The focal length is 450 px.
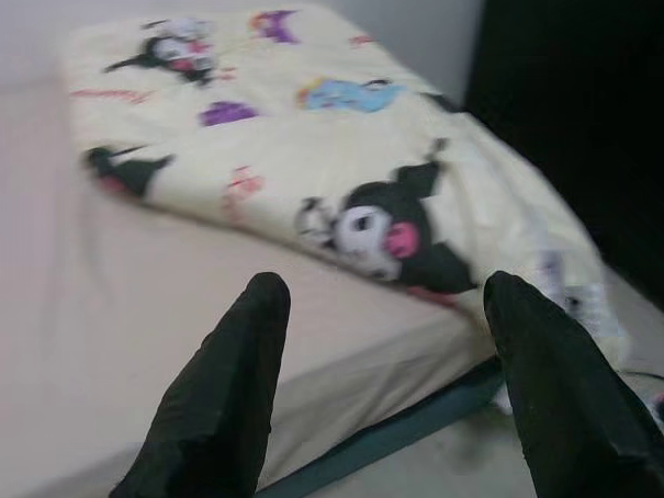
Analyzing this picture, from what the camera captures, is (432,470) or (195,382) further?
(432,470)

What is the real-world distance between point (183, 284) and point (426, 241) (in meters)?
0.313

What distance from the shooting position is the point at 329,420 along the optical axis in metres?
0.554

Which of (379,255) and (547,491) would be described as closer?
(547,491)

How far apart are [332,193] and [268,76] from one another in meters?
0.447

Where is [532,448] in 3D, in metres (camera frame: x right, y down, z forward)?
(0.035, 0.035, 0.077)

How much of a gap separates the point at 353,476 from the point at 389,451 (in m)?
0.098

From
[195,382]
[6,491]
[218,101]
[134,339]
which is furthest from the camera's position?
[218,101]

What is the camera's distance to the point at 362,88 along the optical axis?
0.839 meters

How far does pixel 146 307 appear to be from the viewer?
55.8cm

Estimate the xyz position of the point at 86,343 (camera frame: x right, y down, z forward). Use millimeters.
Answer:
(-288, 111, 526)

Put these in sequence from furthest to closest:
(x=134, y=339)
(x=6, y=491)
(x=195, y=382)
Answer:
(x=134, y=339) > (x=6, y=491) > (x=195, y=382)

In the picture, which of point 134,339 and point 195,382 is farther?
point 134,339

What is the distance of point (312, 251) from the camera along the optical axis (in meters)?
0.580

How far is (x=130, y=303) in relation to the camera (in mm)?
563

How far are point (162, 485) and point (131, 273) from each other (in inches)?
23.13

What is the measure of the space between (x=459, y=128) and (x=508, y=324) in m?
0.526

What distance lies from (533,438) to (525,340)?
1.7 cm

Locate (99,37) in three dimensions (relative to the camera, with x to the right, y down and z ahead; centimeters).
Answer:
(-48.3, -43.9, 92.9)

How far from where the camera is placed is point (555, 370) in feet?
0.235

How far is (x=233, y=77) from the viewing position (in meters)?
0.894

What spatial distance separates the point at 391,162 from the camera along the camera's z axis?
1.865 ft

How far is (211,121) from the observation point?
76.3cm
